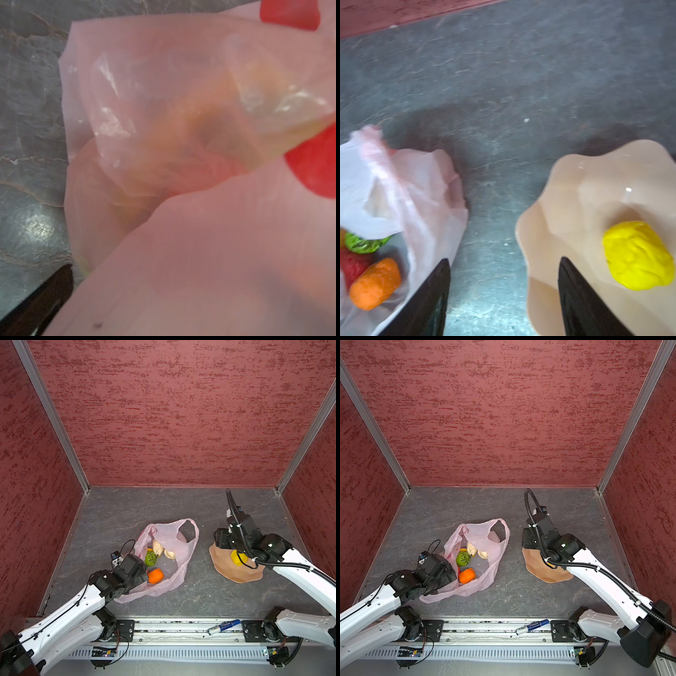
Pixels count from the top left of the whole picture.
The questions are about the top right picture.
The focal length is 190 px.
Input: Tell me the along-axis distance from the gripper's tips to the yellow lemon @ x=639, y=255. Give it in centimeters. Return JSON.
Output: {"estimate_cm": 7.3}
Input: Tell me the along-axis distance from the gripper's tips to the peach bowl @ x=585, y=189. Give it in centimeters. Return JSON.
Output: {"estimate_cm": 15.7}
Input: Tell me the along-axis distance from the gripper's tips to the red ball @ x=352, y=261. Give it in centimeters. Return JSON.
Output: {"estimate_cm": 15.0}
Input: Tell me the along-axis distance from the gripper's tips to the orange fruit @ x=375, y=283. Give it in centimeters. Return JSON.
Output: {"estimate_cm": 11.8}
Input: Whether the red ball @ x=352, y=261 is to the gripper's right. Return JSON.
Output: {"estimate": false}
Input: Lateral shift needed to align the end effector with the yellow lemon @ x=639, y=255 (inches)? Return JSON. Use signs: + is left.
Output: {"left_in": -5.8}
